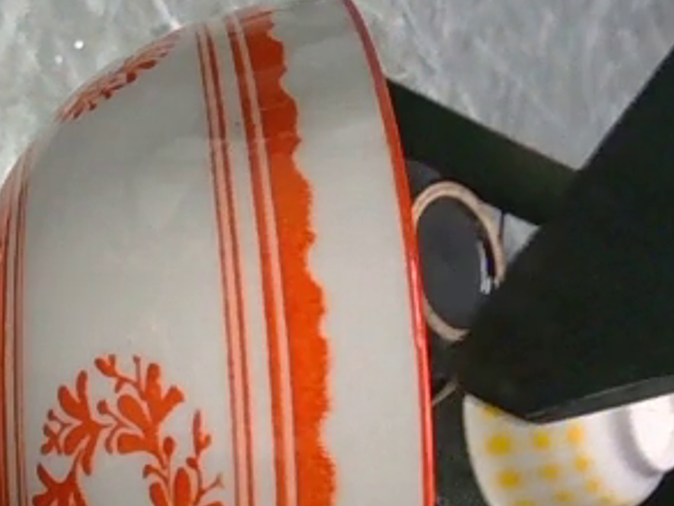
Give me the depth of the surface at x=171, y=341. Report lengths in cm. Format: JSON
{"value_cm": 9.1}

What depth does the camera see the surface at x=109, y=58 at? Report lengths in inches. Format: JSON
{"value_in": 14.0}

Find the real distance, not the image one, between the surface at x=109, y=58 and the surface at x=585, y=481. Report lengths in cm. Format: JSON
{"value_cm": 25.7}

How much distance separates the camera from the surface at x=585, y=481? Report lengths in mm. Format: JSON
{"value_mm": 429}

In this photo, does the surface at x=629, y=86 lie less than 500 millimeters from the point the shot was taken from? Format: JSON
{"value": false}

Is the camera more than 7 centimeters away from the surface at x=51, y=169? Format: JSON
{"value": true}

